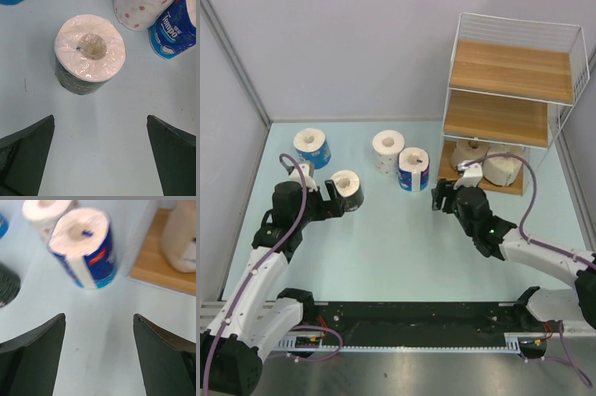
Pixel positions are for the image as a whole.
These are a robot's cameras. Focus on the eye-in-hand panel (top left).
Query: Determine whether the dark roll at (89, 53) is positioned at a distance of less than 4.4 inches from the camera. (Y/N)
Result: N
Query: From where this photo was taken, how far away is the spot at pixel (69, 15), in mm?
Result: 328 millimeters
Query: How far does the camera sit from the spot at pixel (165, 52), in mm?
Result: 351 millimeters
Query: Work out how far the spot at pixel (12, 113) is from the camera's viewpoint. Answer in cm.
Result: 27.1 centimeters
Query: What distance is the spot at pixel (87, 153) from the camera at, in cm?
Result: 29.1 centimeters
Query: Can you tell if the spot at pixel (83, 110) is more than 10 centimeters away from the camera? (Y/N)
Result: Y
